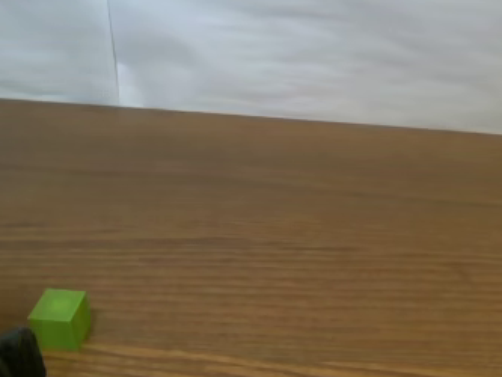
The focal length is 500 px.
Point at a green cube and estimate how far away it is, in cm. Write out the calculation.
Pixel: (61, 312)
Opposite edges: (29, 319), (89, 319)
Size in the image = 89 - 29 = 60 px
Actual size ≈ 3.5 cm
Depth = focal length * actual size / size in the image = 500 * 3.5 / 60 = 29.2 cm
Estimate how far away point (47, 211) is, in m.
0.438
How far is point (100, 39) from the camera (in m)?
0.599
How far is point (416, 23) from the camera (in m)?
0.566
